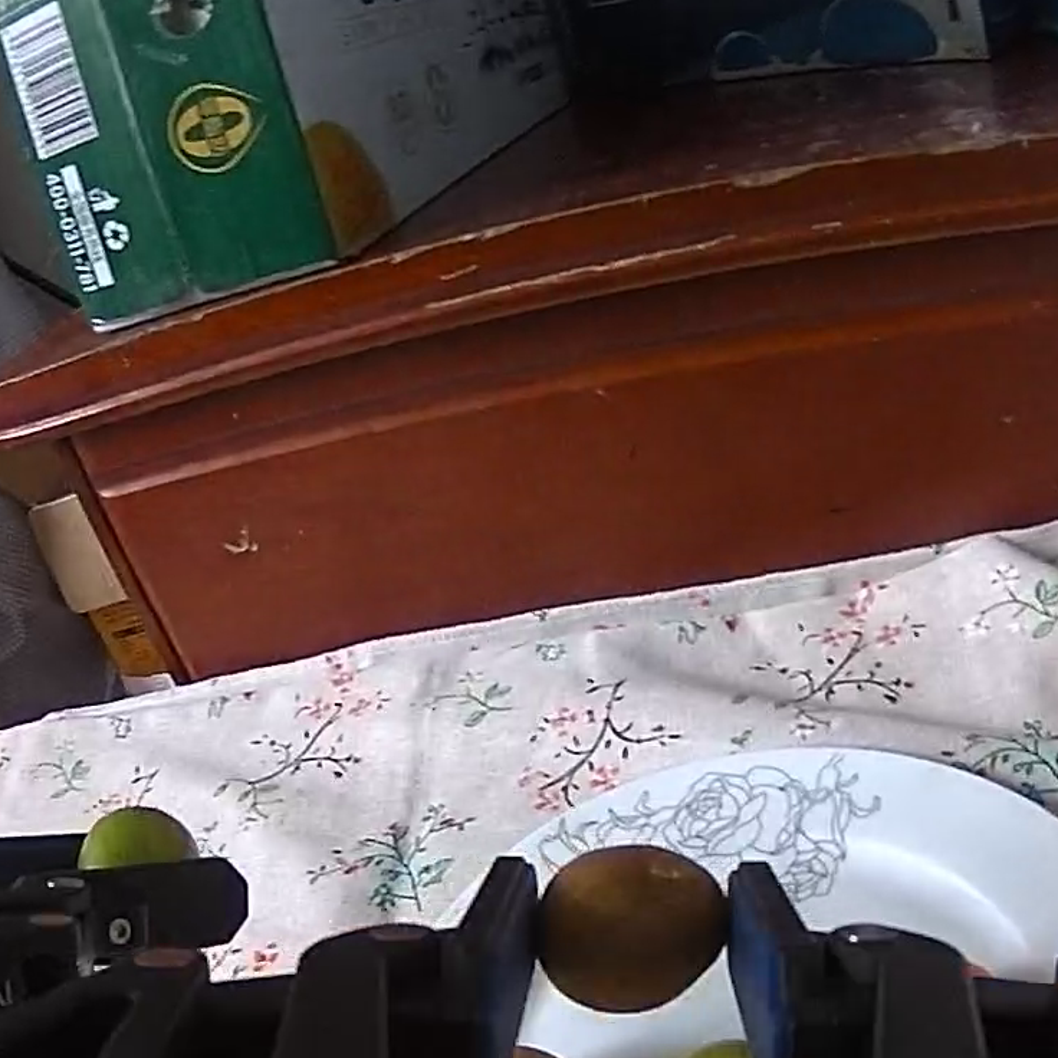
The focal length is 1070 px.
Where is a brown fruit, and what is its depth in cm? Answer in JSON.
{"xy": [630, 929], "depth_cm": 13.2}
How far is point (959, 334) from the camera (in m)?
0.342
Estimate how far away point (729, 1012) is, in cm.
27.0
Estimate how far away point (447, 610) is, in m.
0.428
